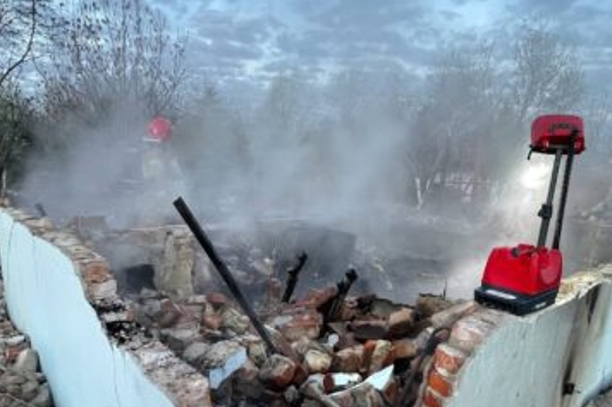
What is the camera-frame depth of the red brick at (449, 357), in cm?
227.1
